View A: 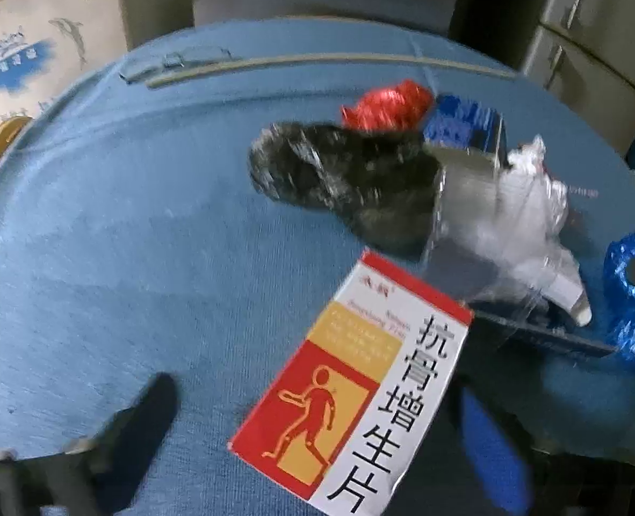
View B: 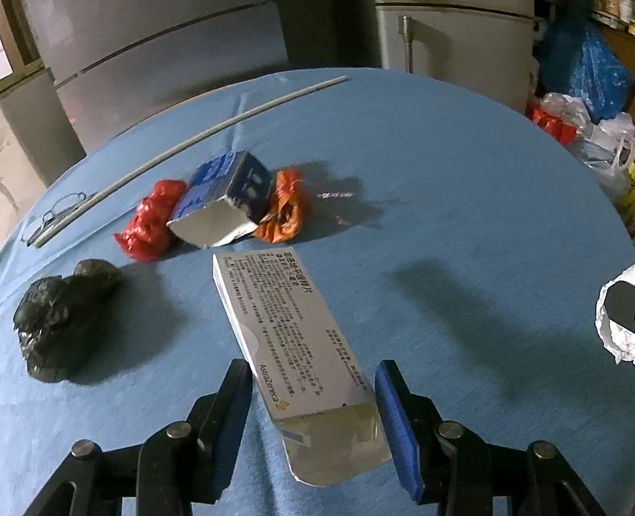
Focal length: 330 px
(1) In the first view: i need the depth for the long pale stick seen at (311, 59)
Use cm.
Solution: ~35.2 centimetres
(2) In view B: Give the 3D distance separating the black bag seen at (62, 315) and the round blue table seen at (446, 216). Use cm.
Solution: ~31.0 centimetres
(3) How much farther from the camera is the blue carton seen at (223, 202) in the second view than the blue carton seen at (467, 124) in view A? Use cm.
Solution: 3.8 centimetres
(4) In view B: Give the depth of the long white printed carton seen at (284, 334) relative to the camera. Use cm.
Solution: ~12.7 centimetres
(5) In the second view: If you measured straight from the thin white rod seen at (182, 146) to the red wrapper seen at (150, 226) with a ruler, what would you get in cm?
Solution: ~22.5 centimetres
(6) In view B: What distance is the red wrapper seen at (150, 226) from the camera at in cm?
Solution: ~25.4 centimetres
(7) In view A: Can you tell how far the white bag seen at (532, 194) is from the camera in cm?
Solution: ~17.5 centimetres
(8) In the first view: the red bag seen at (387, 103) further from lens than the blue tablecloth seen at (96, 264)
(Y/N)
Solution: Y
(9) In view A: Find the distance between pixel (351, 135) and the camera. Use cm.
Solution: ~15.6 centimetres
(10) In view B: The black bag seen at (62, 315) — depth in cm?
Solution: ~18.7 centimetres
